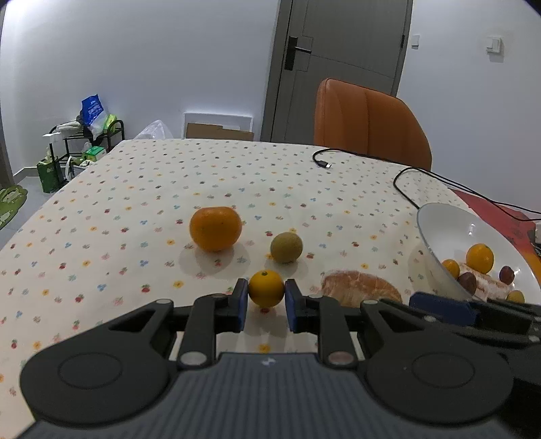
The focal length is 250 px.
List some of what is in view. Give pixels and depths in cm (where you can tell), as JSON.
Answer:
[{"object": "red mat", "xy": [500, 220]}, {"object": "small yellow-orange citrus", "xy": [266, 285], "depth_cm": 14.9}, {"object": "orange chair", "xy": [369, 125], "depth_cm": 64.7}, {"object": "round green-brown fruit", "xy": [286, 247], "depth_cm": 20.5}]

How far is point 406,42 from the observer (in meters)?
1.186

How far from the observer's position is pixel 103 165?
12.79 inches

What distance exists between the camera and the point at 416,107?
123.9 centimetres

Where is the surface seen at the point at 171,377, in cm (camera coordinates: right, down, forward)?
(-2.4, 3.8, 5.1)

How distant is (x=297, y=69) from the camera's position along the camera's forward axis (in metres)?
1.369

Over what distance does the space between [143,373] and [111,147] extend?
1.917 metres

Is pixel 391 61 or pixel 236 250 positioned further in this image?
pixel 391 61

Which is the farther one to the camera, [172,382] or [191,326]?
[191,326]

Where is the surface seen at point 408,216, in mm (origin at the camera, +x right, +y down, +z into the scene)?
(196, -13, 313)

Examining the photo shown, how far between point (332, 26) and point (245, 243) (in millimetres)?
1661

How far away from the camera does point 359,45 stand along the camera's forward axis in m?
1.259

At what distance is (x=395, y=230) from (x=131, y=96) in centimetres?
180.1

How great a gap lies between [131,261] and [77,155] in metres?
1.986

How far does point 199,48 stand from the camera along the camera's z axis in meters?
1.260

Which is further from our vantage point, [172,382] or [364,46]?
[364,46]

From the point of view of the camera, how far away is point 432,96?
1068 mm

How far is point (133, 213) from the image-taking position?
241 millimetres
